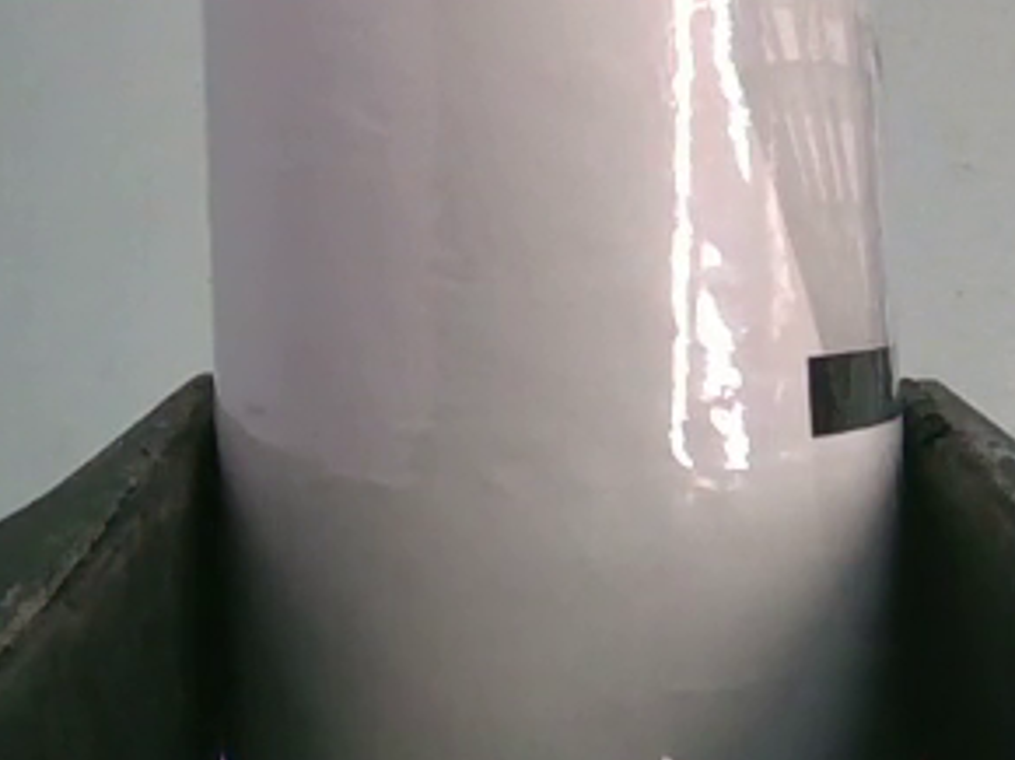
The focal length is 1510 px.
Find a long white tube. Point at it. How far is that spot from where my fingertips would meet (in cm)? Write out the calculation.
Where the fingertips would meet: at (576, 413), depth ≈ 14.9 cm
Long white tube: at (537, 36), depth ≈ 10.8 cm
Ahead = object depth - fingertip depth = 10.8 - 14.9 = -4.1 cm
Right of the fingertips ≈ -0.2 cm
Down from the fingertips ≈ -3.2 cm
Total distance = sqrt(ahead^2 + right^2 + down^2) = sqrt((-4.1)^2 + (-0.2)^2 + (-3.2)^2) = 5.2 cm
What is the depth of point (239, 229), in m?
0.118
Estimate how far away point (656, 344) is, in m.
0.108
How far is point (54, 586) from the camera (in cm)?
9.3
